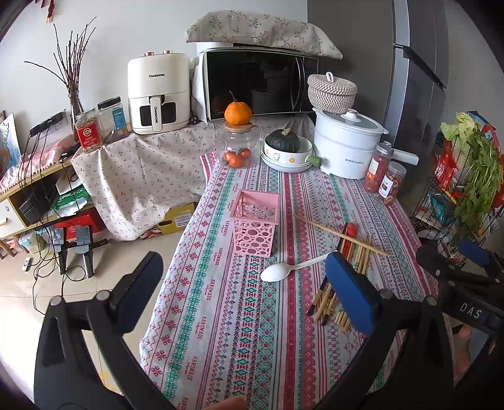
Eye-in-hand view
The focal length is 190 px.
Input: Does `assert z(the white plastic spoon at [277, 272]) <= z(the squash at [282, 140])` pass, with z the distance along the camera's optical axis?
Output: yes
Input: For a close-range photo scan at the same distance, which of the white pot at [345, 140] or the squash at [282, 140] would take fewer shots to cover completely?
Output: the squash
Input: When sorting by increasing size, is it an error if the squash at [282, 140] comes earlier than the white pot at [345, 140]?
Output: no
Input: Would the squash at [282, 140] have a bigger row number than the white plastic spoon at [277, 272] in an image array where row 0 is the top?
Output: no
